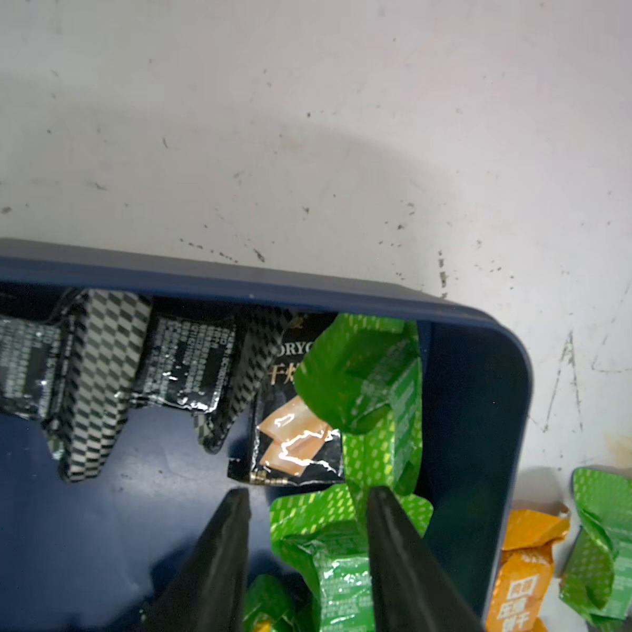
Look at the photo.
Q: If you nudge a selection box from the black packet at <324, 472> to the green packet at <626, 510> on this image using arrow keys, do you press left or right?
A: right
Q: Would a block dropped immediately to the image-left of the green packet at <626, 510> crowd the space between the green packet at <626, 510> and the black packet at <324, 472>?
A: yes
